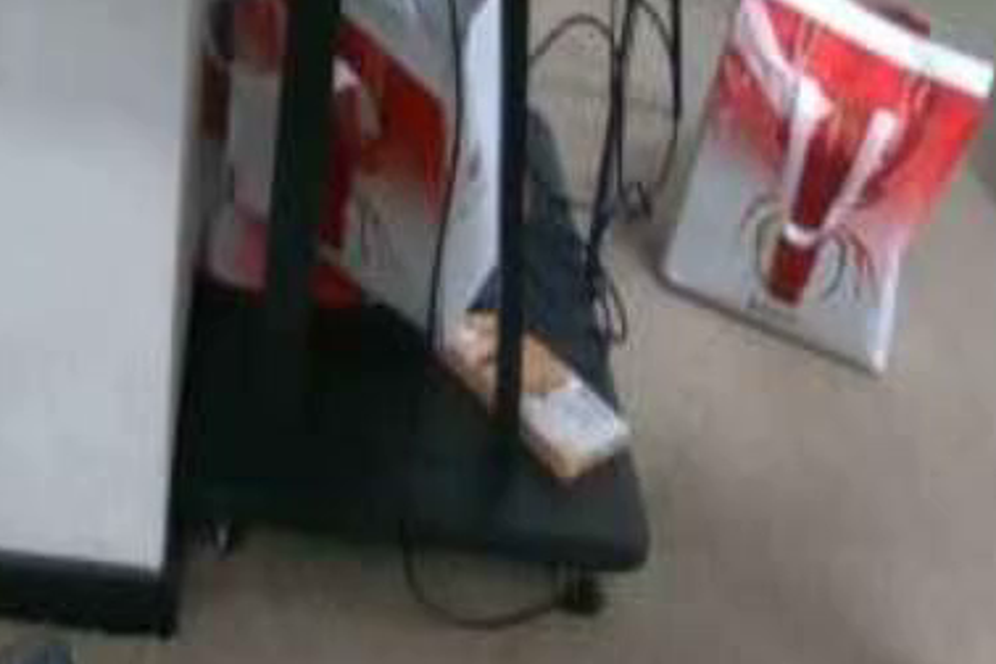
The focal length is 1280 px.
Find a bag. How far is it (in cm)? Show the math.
Location: (844, 119)
Opposite edges: (704, 120), (929, 210)
Apparent size = √((929 − 704)² + (210 − 120)²) = 242 px
Actual size ≈ 27.3 cm
Distance = focal length × actual size ÷ apparent size = 1280 × 27.3 ÷ 242 = 144.4 cm
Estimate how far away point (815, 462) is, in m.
1.441
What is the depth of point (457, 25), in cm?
101.7
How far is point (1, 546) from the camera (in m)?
0.993
